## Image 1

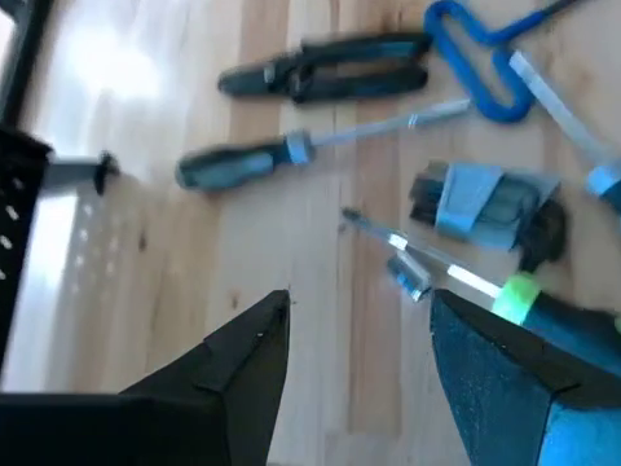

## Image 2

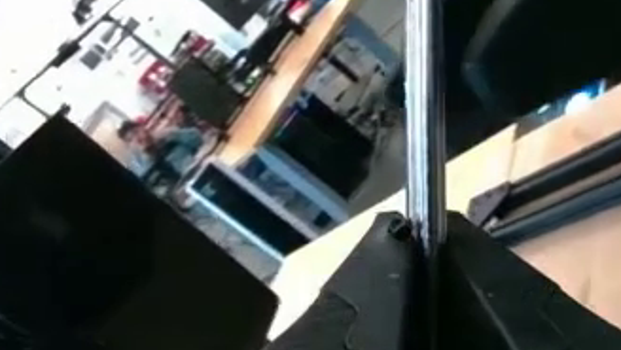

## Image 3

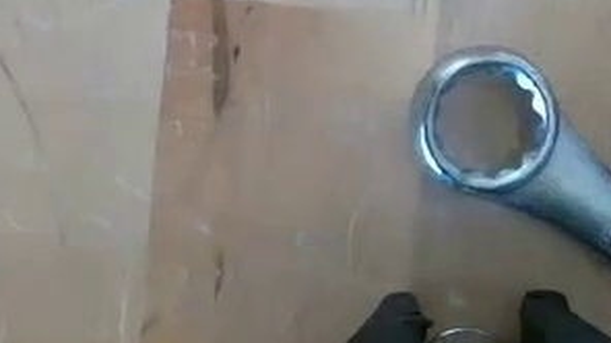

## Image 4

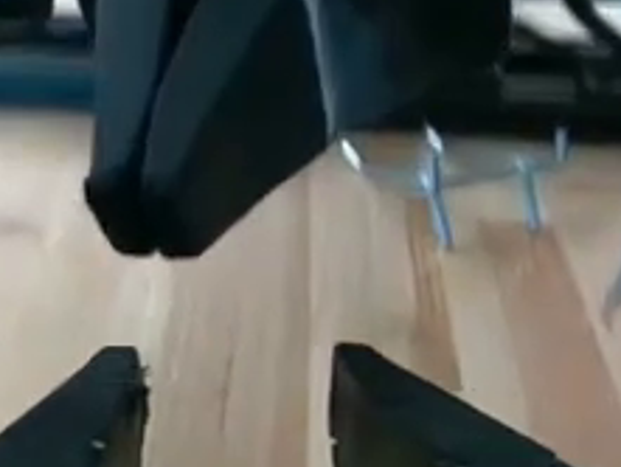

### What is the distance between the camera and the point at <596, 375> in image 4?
11.1 inches

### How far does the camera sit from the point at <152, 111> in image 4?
3.9 inches

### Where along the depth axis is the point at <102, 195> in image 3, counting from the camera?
4.5 inches

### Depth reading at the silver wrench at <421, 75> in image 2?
3.7 inches

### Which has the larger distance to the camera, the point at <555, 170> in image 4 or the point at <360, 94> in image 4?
the point at <555, 170> in image 4

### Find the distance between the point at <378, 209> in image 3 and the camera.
4.2 inches

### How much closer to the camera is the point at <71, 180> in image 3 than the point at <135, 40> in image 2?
163.7 inches

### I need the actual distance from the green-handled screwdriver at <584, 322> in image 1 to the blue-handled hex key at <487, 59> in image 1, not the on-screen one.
6.5 inches

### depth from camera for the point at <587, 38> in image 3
4.0 inches

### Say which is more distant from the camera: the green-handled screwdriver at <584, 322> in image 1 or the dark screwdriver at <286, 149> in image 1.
the dark screwdriver

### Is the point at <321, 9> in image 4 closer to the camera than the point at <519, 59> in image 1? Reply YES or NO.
YES

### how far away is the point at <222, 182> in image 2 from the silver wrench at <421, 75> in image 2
107.0 inches

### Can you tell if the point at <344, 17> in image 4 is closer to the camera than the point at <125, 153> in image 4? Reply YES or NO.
NO

